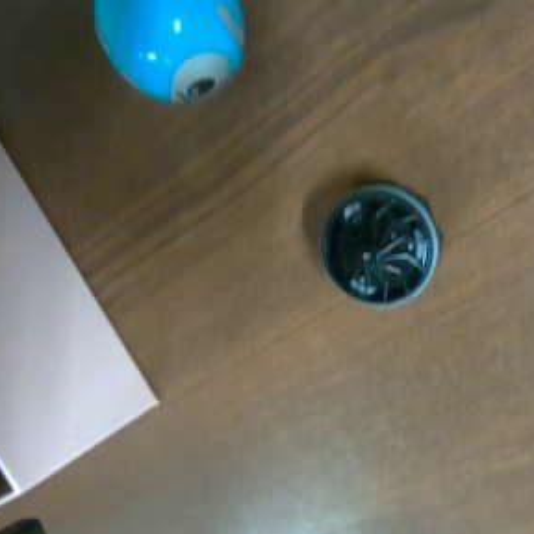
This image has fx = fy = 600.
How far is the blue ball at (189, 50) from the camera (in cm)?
24.0
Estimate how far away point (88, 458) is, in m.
0.389
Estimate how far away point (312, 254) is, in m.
0.295
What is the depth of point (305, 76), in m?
0.270
